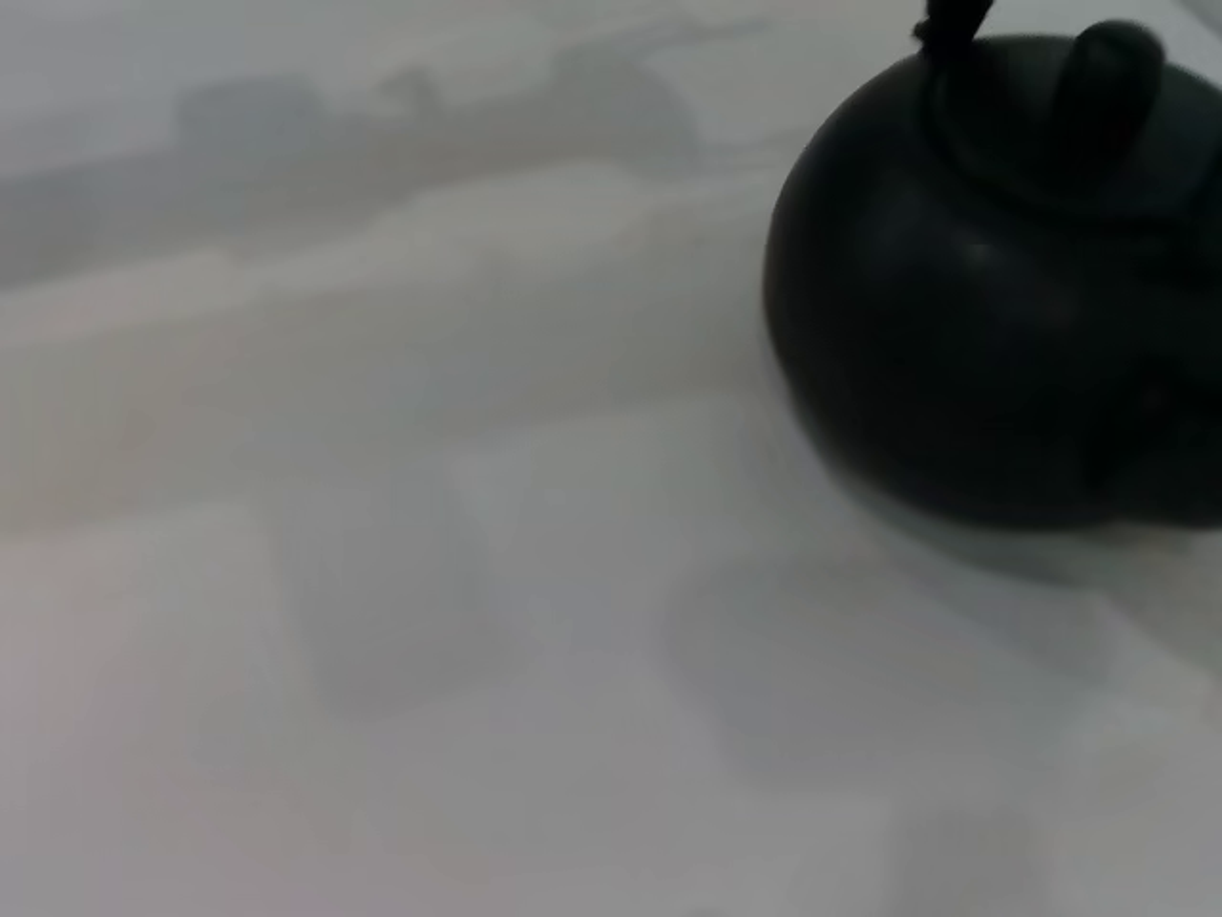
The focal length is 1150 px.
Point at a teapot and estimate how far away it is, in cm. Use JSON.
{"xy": [974, 308], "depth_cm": 25.7}
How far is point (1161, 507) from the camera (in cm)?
25.9
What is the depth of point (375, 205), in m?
0.382
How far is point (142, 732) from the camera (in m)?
0.256
